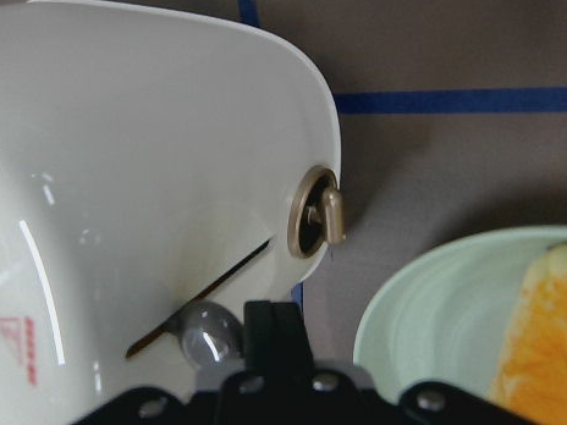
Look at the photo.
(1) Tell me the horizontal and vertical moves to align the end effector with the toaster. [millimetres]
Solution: Roughly 40 millimetres to the left and 48 millimetres up.
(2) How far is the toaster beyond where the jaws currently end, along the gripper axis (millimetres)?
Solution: 6 millimetres ahead.
